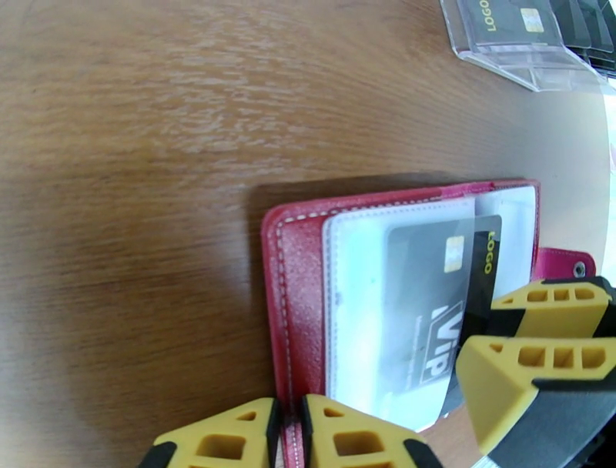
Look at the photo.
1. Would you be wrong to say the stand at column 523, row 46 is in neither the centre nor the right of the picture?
yes
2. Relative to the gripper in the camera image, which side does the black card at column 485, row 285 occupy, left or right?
right
